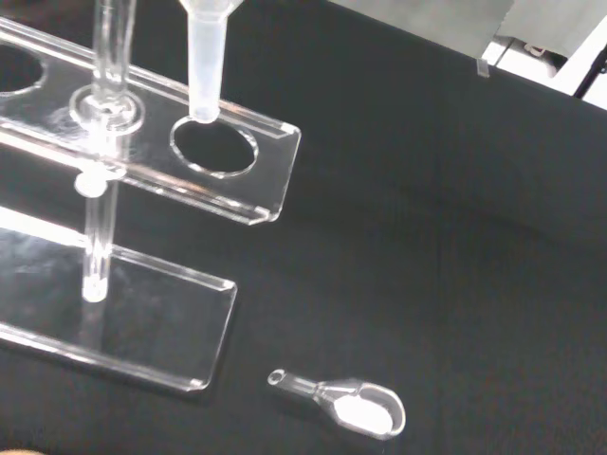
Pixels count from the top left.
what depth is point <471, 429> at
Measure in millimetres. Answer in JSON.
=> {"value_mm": 470}
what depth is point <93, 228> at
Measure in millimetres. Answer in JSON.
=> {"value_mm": 359}
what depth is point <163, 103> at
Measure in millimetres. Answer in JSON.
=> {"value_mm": 290}
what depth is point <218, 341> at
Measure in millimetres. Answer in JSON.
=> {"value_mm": 441}
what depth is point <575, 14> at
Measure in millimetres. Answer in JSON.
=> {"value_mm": 1991}
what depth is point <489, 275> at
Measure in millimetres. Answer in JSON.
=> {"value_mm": 588}
